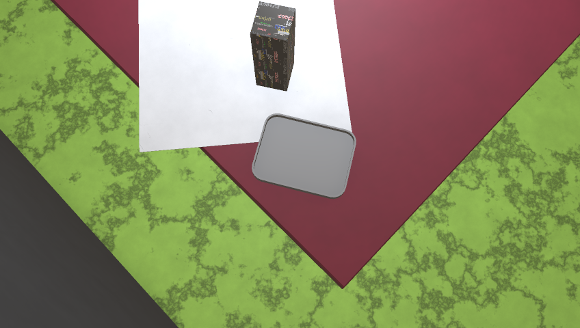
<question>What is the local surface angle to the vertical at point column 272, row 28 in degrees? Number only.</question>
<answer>90</answer>
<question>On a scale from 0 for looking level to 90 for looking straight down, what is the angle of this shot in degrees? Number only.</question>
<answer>73</answer>
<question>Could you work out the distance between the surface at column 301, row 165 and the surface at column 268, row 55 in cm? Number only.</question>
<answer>18.1</answer>
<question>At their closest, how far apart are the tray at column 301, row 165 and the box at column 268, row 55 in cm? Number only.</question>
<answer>4.6</answer>
